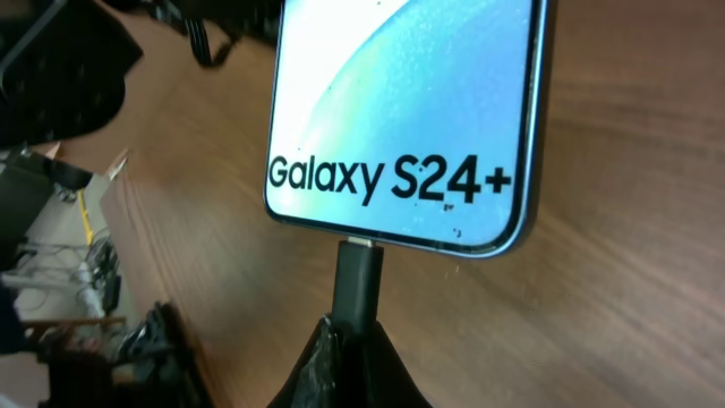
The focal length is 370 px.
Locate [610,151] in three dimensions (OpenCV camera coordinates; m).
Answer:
(0.195, -0.040, 0.284)

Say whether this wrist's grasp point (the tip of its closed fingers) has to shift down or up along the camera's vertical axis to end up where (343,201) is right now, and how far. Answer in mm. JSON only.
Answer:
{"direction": "up", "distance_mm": 35}

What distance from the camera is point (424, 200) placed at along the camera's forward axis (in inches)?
2.93

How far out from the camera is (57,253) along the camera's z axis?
321.6 centimetres

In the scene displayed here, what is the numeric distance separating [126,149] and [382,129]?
0.840 meters

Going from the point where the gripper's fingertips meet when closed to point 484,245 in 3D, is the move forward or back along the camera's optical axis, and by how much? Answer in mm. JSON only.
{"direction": "back", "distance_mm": 28}

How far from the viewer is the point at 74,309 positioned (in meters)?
2.898

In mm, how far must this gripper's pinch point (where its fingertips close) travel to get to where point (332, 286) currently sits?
287

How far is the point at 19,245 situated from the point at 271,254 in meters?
4.303

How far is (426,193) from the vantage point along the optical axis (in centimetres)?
7.4

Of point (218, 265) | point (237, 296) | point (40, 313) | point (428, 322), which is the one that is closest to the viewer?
point (428, 322)

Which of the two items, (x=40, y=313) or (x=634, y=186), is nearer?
(x=634, y=186)

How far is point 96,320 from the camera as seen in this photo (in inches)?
103.79

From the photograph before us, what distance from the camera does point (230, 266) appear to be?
1.539 feet

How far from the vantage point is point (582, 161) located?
0.292 metres

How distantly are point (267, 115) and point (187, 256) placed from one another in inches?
9.31

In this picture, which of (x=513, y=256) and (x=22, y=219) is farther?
(x=22, y=219)

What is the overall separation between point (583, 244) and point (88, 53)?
323 millimetres

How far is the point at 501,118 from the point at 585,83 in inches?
12.22

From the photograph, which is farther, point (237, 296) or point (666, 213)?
point (237, 296)

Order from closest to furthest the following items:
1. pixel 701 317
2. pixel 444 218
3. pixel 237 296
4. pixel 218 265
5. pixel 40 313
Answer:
pixel 444 218, pixel 701 317, pixel 237 296, pixel 218 265, pixel 40 313

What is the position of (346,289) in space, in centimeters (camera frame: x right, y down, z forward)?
(-0.3, 2.0, 8.4)

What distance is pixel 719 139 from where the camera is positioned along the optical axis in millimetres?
250

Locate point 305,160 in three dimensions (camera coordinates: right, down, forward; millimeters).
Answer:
(-14, -11, 93)

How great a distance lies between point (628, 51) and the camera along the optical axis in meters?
0.303

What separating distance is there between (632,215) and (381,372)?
0.901ft

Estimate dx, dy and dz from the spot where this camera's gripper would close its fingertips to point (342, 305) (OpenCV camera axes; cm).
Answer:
(-0.4, -1.1, -1.1)
